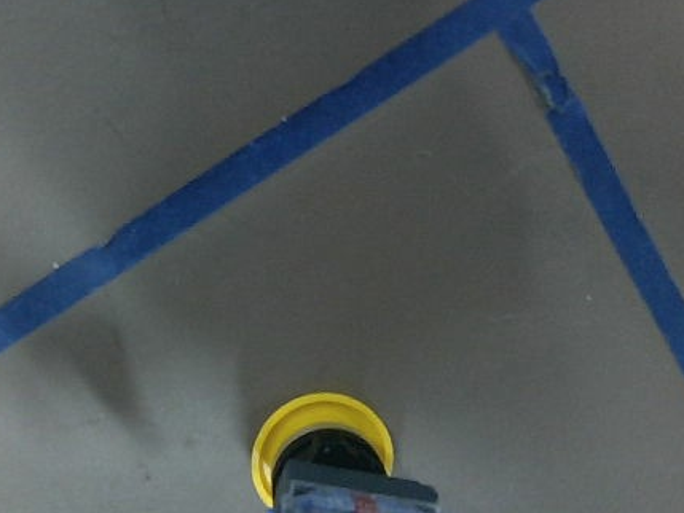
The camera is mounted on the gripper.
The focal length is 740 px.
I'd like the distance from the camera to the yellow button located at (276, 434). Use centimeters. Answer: 19.8
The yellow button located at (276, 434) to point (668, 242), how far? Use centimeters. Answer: 11.9
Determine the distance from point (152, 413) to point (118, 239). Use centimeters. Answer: 4.8
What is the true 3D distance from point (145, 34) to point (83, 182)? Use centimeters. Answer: 4.0
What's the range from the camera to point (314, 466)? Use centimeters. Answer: 17.2
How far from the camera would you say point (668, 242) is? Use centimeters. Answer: 20.8
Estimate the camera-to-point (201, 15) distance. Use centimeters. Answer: 18.2
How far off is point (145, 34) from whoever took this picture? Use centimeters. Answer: 18.0
